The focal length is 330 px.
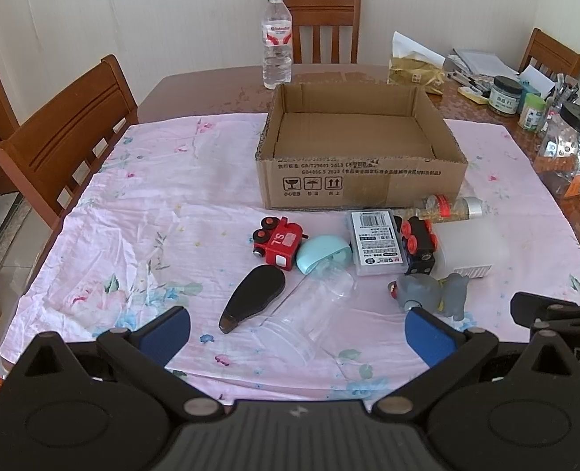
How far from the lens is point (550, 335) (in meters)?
0.075

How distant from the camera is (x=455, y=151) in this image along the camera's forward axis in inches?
14.66

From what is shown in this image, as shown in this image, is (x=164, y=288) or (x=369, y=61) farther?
(x=369, y=61)

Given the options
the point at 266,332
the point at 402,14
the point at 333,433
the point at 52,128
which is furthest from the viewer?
the point at 402,14

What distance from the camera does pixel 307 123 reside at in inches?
20.96

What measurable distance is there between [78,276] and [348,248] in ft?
1.075

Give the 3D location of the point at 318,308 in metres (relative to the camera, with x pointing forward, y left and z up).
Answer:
(0.315, -0.028, -0.071)

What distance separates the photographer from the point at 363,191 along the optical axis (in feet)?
1.254

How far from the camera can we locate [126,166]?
1.615 ft

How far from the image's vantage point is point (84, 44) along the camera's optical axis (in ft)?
3.918

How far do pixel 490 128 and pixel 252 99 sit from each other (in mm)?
492

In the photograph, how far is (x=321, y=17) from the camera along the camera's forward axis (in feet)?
3.758

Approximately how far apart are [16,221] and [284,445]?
2.249 metres

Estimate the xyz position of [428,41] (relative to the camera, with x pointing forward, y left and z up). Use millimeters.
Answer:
(1238, -638, 897)

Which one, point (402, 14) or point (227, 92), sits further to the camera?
point (402, 14)

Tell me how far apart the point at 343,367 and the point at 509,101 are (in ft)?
2.159

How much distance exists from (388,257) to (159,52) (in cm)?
147.9

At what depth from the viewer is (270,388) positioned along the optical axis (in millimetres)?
264

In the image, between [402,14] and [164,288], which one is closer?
[164,288]

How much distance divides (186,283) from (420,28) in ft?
4.867

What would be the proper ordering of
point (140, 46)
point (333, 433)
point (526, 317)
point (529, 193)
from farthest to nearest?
point (140, 46) → point (529, 193) → point (526, 317) → point (333, 433)

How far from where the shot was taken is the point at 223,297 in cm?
33.1

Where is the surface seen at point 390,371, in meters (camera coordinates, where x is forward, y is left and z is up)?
(0.269, -0.089, -0.122)
